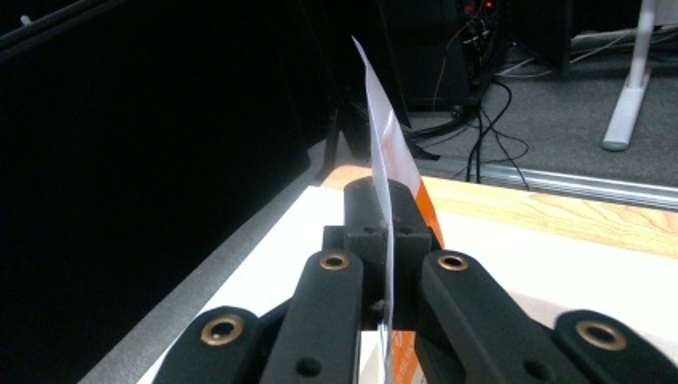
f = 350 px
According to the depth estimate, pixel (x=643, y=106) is 4 feet from the camera.
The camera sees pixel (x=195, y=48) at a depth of 4 feet.
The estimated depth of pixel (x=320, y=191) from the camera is 2 feet.
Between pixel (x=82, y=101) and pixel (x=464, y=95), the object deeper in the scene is pixel (x=464, y=95).
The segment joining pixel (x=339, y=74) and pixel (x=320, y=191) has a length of 3 feet.
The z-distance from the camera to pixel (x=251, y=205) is 5 feet.
